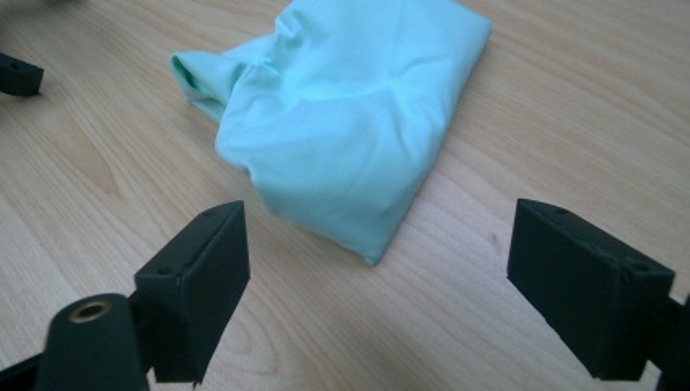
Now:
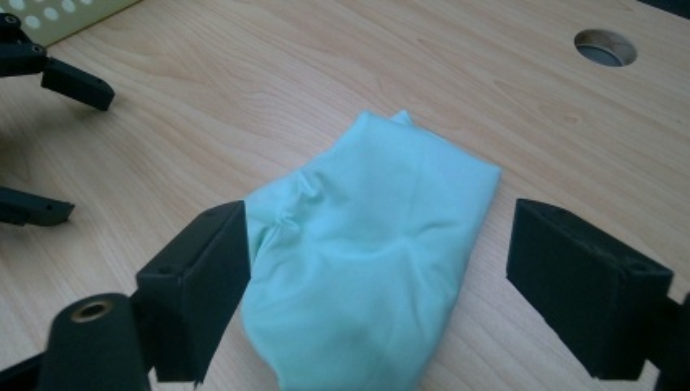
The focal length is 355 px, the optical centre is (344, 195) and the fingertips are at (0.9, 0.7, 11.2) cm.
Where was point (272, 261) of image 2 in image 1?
[248, 95]
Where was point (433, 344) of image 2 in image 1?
[421, 167]
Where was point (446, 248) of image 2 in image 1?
[435, 83]
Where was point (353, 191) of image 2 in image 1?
[334, 30]
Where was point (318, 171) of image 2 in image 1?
[296, 11]
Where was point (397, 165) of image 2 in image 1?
[382, 7]
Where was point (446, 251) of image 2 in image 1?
[435, 86]
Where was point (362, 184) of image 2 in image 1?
[343, 23]
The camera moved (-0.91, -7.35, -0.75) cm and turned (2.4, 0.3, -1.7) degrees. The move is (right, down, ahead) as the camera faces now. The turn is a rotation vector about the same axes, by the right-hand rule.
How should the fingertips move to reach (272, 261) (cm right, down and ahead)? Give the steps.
Match in image 1: (248, 95)
Lens distortion: small
Without the rotation = (248, 95) rotated by (-2.4, -0.3, 1.7) degrees = (250, 108)
Disparity in y = 108 - 261 = -153 px
Pixels from centre = 108 - 195 = -87 px
Depth = (focal length * move down - pixels from centre * move ahead) / disparity = (355 * (-7.35) - (-87) * (-0.75)) / (-153) = (-2609.25 - 65.25) / (-153) = -2674.5 / (-153) = 17.5 cm
Right of the camera = (x - centre x) * depth / focal length = (272 - 344) * 17.5 / 355 = -3.5 cm
Down from the camera = (y - centre y) * depth / focal length = (261 - 195) * 17.5 / 355 = 3.3 cm
From the fingertips = (right, down, depth) - fingertips = (-3.5, 3.3, 17.5) - (0.9, 0.7, 11.2) = (-4.4, 2.6, 6.3) cm
Is that point where the fingertips would close? no
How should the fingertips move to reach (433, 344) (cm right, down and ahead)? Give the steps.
Match in image 1: (421, 167)
Lens distortion: small
Without the rotation = (421, 167) rotated by (-2.4, -0.3, 1.7) degrees = (419, 184)
Disparity in y = 184 - 344 = -160 px
Pixels from centre = 184 - 195 = -11 px
Depth = (focal length * move down - pixels from centre * move ahead) / disparity = (355 * (-7.35) - (-11) * (-0.75)) / (-160) = (-2609.25 - 8.25) / (-160) = -2617.5 / (-160) = 16.4 cm
Right of the camera = (x - centre x) * depth / focal length = (433 - 344) * 16.4 / 355 = 4.1 cm
Down from the camera = (y - centre y) * depth / focal length = (344 - 195) * 16.4 / 355 = 6.9 cm
From the fingertips = (right, down, depth) - fingertips = (4.1, 6.9, 16.4) - (0.9, 0.7, 11.2) = (3.2, 6.2, 5.2) cm
Is that point where the fingertips would close? no
